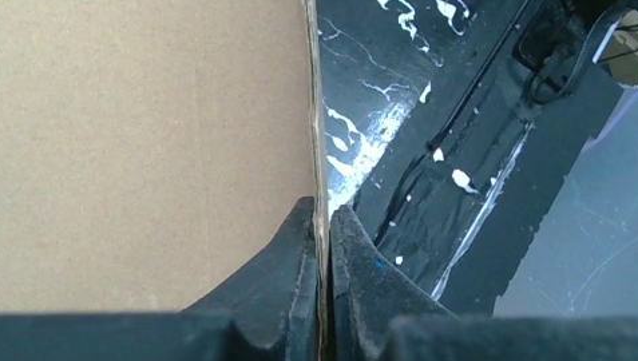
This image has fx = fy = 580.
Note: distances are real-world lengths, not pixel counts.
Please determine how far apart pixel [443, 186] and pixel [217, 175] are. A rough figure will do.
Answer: 34 cm
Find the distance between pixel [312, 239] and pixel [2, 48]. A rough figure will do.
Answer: 16 cm
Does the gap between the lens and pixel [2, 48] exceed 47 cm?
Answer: no
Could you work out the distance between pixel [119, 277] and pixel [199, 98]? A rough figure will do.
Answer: 7 cm
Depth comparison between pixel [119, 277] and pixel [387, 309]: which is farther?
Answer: pixel [119, 277]
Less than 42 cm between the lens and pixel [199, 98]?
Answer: yes
